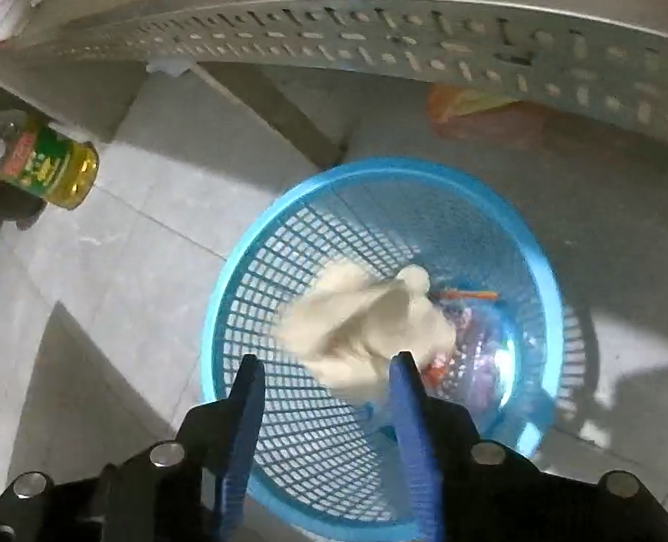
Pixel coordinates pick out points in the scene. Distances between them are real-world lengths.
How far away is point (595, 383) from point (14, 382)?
1195 millimetres

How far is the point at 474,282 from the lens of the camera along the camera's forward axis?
424 millimetres

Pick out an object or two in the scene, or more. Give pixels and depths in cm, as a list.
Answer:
- green-labelled oil bottle [49, 165]: 82.5 cm

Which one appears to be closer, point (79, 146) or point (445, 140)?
point (445, 140)

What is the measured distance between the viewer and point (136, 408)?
2.188 ft

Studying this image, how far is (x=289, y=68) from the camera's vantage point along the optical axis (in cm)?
69.2

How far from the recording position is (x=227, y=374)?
1.098 ft

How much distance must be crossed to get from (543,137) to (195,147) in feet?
1.875

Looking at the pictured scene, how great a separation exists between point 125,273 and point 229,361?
51.5cm

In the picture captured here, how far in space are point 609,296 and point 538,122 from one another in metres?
0.217

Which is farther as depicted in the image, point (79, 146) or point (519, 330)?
point (79, 146)

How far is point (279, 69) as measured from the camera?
0.702 meters

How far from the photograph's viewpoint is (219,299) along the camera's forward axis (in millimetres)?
348

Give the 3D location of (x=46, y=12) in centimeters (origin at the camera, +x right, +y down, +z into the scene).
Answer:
(-38.7, -34.5, 44.7)

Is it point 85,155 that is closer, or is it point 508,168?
point 508,168

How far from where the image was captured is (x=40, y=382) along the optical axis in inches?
33.09

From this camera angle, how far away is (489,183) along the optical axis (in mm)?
486

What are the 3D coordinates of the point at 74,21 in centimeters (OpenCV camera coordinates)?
(-26.2, -25.0, 35.2)
